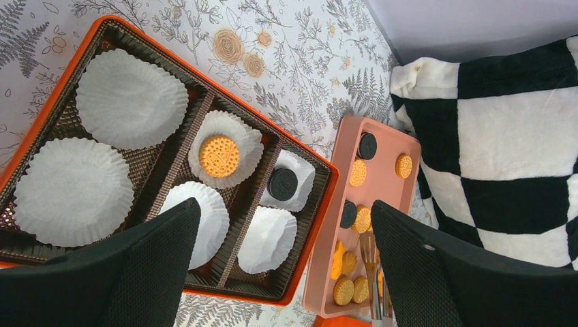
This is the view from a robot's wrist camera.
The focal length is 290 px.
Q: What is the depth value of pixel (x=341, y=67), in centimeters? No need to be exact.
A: I'd say 48 centimeters.
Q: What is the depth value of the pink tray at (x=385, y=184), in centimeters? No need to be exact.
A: I'd say 57 centimeters.
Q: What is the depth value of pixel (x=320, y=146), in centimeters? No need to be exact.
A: I'd say 47 centimeters.
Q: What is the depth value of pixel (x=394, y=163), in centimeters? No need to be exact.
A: I'd say 58 centimeters.
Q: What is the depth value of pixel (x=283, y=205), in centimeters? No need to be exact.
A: I'd say 42 centimeters.
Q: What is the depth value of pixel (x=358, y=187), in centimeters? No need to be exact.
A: I'd say 51 centimeters.
